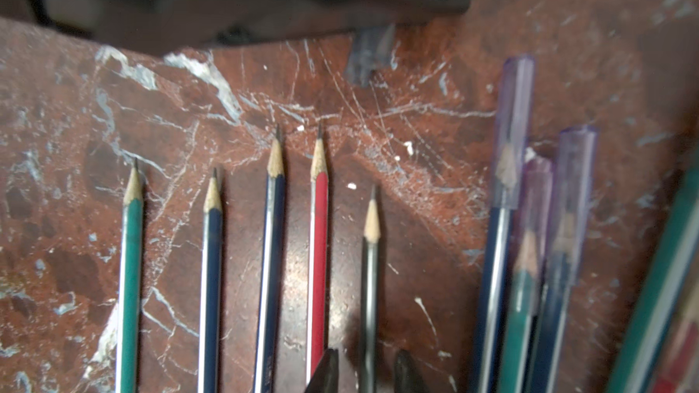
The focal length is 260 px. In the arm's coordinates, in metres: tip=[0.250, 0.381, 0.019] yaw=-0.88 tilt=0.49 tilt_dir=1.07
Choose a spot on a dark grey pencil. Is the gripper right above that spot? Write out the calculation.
Dark grey pencil: pixel (369, 290)
Going straight down, the gripper lands at: (369, 352)
Gap right in the picture ~ -0.001 m
Gap up in the picture ~ 0.021 m
Picture right, in the arm's axes = (cos(yaw), sin(yaw)) = (cos(-0.88), sin(-0.88)) = (0.637, -0.771)
Picture up, in the arm's axes = (-sin(yaw), cos(yaw)) = (0.771, 0.637)
Move = gap right * picture right + gap up * picture up = -0.001 * (0.637, -0.771) + 0.021 * (0.771, 0.637) = (0.016, 0.014) m
Goal = tip + move = (0.250, 0.381) + (0.016, 0.014) = (0.266, 0.395) m
Distance to move = sqrt(0.016**2 + 0.014**2) = 0.021 m
Lined up (within 0.02 m)? 0.021 >= 0.02, so no
